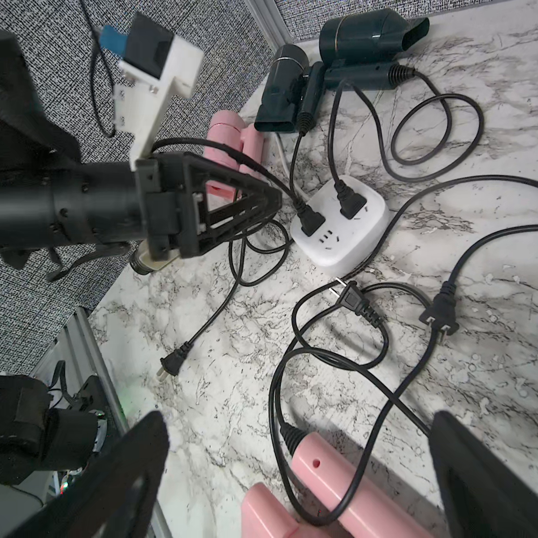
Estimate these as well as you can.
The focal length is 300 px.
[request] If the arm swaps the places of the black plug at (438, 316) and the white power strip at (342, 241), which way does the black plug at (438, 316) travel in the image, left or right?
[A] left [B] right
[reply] [A] left
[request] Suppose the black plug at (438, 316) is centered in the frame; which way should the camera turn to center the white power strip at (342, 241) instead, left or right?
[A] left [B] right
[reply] [A] left
